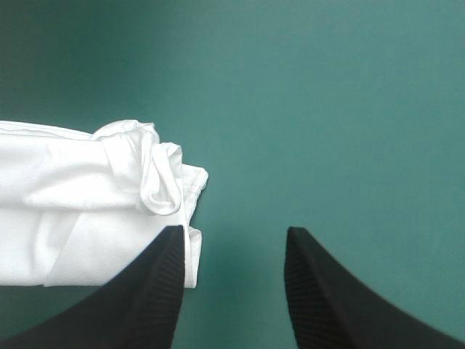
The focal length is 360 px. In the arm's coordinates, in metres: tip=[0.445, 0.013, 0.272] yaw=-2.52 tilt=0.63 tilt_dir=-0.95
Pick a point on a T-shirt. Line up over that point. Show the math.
T-shirt: at (81, 189)
Going straight down, the gripper lands at: (231, 254)
Gap right in the image ≈ -0.122 m
Gap up in the image ≈ 0.049 m
Image right, in the arm's axes = (cos(yaw), sin(yaw)) = (cos(-2.52), sin(-2.52)) = (-0.813, -0.582)
Image up, in the arm's axes = (-sin(yaw), cos(yaw)) = (0.582, -0.813)
Move = gap right * image right + gap up * image up = -0.122 * (-0.813, -0.582) + 0.049 * (0.582, -0.813) = (0.128, 0.031) m
Goal = tip + move = (0.445, 0.013) + (0.128, 0.031) = (0.573, 0.044) m
Distance to move = sqrt(0.128^2 + 0.031^2) = 0.132 m
Lined up to begin with (within 0.02 m)? 0.132 >= 0.02, so no
